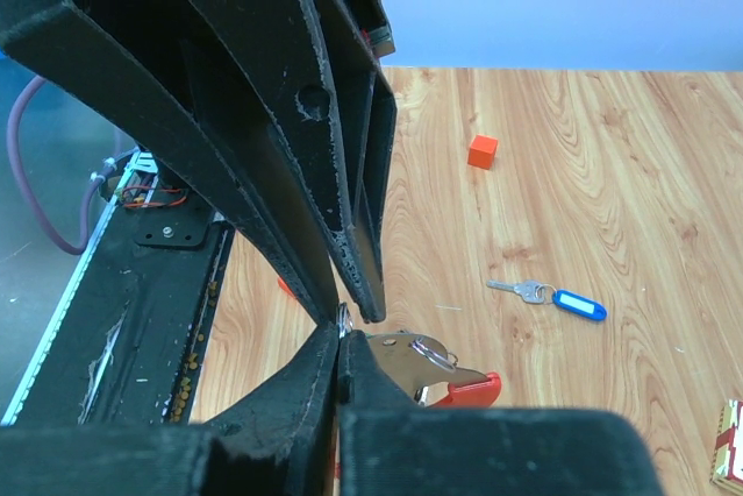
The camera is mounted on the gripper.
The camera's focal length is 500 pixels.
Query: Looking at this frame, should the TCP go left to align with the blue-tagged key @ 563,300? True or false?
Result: False
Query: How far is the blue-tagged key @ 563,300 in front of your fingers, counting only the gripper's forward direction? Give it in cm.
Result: Approximately 19.0 centimeters
